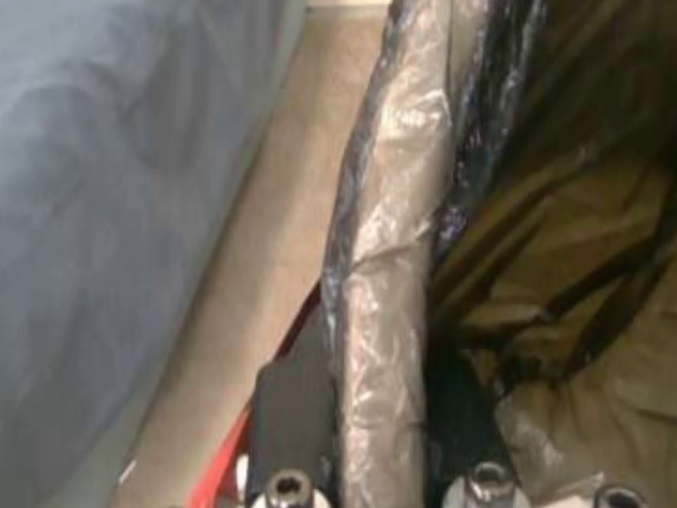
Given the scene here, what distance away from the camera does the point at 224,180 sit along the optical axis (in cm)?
64.9

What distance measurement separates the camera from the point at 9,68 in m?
0.48

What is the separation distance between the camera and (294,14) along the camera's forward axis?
0.94 m

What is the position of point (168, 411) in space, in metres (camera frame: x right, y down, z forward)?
(-0.182, 0.127, 0.643)

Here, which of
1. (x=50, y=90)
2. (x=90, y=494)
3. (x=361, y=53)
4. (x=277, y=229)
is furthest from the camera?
(x=361, y=53)

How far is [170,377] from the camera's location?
26.42 inches

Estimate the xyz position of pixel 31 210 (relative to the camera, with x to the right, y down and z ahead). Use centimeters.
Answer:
(-21.2, -2.2, 41.7)

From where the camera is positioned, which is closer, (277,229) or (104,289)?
(104,289)

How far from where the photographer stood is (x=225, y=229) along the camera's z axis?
2.589 feet

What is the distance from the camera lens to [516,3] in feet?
0.41

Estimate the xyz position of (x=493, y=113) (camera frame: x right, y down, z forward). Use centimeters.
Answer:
(3.1, -2.1, 12.9)

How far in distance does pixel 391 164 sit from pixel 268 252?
2.114 feet

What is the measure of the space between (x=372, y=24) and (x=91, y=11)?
1.841 ft

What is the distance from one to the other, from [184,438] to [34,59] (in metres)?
0.30

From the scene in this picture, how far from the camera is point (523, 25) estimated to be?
129 mm

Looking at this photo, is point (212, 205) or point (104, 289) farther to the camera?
point (212, 205)

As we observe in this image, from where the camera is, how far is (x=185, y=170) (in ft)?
1.89

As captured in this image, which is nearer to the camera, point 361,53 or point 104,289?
point 104,289

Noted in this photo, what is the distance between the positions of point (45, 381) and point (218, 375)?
254 millimetres

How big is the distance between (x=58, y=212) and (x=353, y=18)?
2.201 ft

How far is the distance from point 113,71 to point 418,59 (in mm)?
434

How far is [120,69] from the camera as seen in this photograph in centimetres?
50.2

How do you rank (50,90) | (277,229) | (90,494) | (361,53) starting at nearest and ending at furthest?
(50,90) → (90,494) → (277,229) → (361,53)
